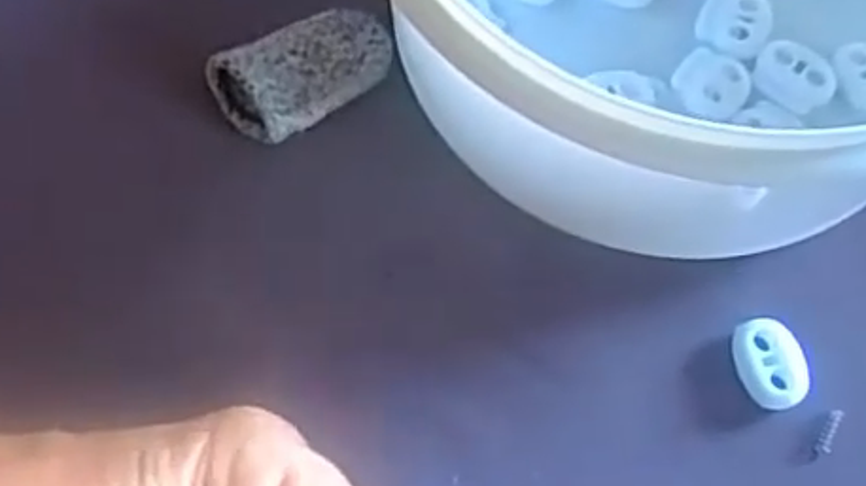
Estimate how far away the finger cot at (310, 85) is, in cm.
27.6
